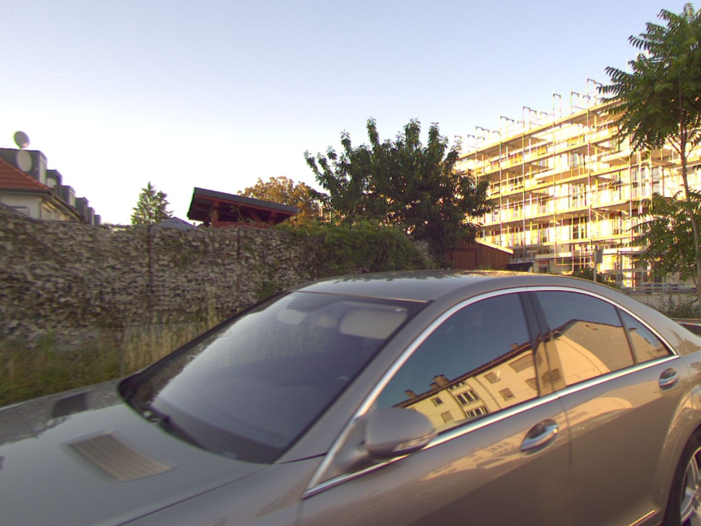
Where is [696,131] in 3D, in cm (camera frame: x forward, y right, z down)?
(941, 636, -232)

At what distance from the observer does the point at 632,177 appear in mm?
33702

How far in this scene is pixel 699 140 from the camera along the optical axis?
9.59 metres

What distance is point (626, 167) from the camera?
31275 millimetres

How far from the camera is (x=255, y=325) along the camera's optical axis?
9.33 feet

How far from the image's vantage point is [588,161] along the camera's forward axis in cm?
3713

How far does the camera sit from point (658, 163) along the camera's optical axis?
1138 inches

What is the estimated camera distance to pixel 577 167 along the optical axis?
118ft

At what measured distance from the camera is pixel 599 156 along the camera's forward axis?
36286 mm

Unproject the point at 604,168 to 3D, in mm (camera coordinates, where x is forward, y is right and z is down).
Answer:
(32151, 15659, -5624)

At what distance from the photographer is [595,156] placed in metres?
36.6
